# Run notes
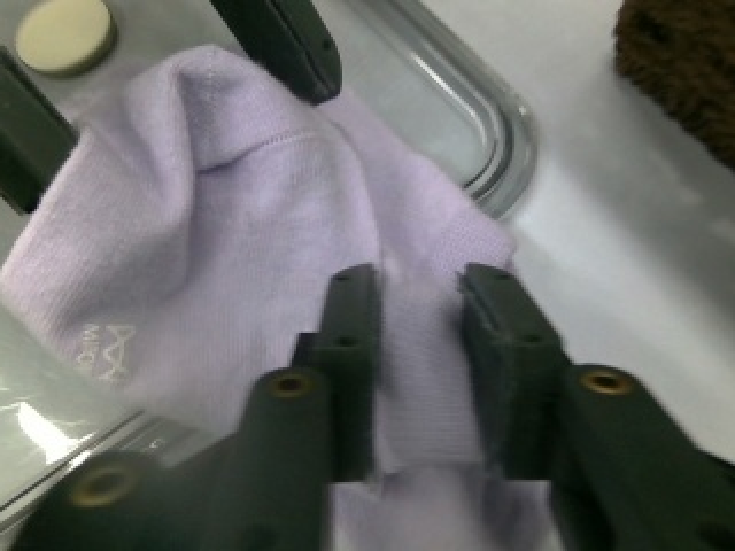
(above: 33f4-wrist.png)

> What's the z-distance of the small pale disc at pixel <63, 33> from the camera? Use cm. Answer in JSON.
{"estimate_cm": 17.8}
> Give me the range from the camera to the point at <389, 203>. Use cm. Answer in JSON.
{"estimate_cm": 10.6}
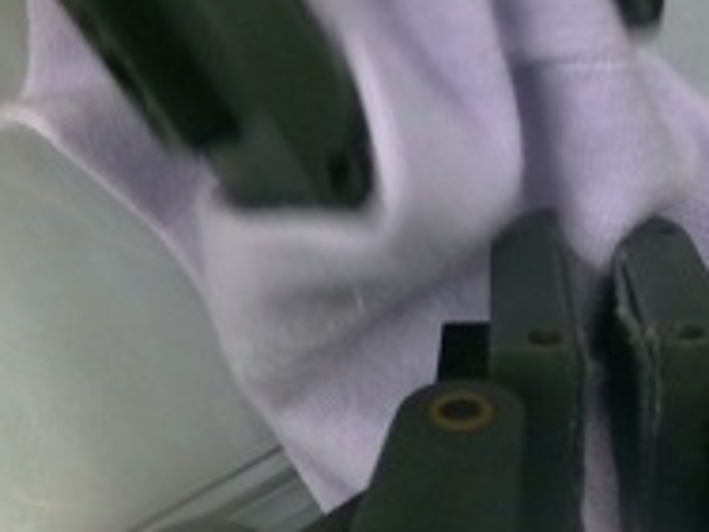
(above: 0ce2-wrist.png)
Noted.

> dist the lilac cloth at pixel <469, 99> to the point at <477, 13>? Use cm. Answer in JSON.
{"estimate_cm": 0.8}
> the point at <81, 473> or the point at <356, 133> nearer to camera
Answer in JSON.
{"estimate": "point at <356, 133>"}
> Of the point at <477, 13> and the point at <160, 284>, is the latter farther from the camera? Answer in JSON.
{"estimate": true}
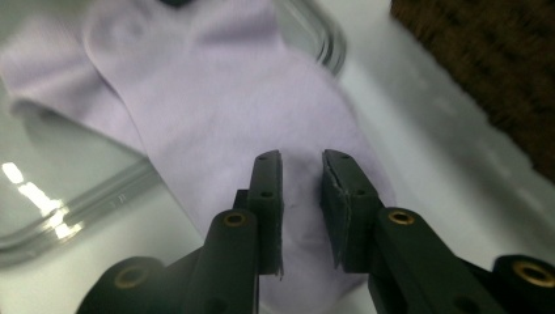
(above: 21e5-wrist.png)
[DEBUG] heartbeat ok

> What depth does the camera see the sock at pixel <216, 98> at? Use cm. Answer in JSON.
{"estimate_cm": 11.9}
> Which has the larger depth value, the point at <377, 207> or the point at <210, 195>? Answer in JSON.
{"estimate": "point at <210, 195>"}
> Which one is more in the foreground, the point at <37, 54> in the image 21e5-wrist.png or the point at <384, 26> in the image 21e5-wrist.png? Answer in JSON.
{"estimate": "point at <37, 54> in the image 21e5-wrist.png"}
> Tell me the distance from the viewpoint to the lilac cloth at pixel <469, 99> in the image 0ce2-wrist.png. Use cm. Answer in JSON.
{"estimate_cm": 7.5}
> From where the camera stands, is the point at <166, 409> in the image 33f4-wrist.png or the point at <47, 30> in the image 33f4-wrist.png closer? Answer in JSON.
{"estimate": "point at <166, 409> in the image 33f4-wrist.png"}
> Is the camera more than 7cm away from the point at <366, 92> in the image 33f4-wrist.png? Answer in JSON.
{"estimate": true}
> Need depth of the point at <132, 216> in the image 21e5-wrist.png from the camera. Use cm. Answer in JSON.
{"estimate_cm": 12.3}
